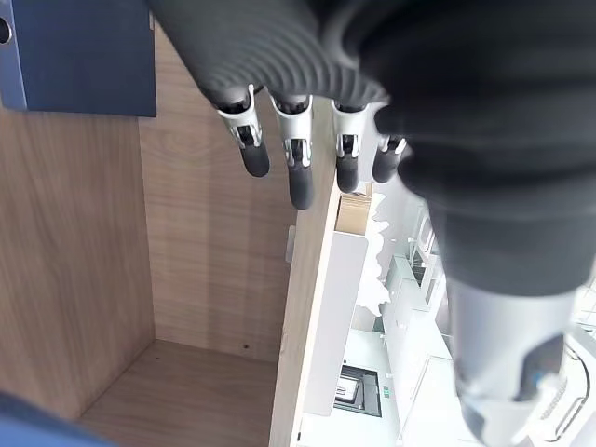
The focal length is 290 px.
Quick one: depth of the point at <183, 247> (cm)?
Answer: About 53.5 cm
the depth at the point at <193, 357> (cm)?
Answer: About 56.5 cm
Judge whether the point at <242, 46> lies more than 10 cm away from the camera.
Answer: No
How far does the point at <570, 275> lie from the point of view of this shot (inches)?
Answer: About 2.3 in
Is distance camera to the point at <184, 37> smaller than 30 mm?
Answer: No
